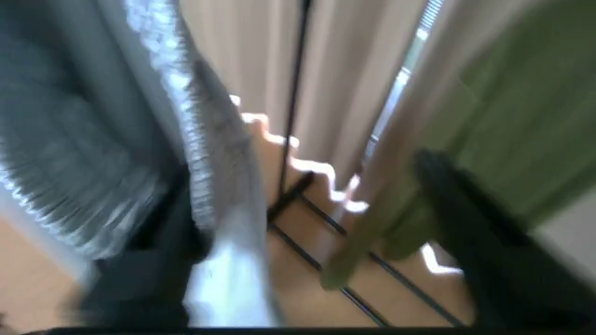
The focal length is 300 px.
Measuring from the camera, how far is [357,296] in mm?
937

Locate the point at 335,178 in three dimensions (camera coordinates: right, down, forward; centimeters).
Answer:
(15.1, 4.0, 115.6)

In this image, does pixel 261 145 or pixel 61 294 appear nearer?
pixel 61 294

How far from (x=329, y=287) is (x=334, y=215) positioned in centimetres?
24.7

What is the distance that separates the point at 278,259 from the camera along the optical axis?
3.228 ft

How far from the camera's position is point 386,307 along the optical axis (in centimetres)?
92.6

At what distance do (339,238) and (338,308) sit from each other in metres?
0.226

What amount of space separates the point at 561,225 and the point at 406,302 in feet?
1.514

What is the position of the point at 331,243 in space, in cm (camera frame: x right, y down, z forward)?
(11.9, 25.7, 102.6)

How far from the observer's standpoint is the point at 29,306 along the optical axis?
86.2 cm

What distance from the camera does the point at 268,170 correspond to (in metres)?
1.171

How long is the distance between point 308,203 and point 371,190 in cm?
22.8

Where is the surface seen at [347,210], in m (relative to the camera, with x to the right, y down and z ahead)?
(0.187, 0.156, 1.094)

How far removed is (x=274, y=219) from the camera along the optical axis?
1.064 metres

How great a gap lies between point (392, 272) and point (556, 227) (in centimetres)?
45.2

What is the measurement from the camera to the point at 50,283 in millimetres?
899

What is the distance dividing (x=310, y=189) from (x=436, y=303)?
55.3 cm

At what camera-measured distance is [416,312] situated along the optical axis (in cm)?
92.2

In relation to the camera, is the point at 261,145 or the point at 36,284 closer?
the point at 36,284

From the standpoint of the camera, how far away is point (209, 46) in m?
1.083
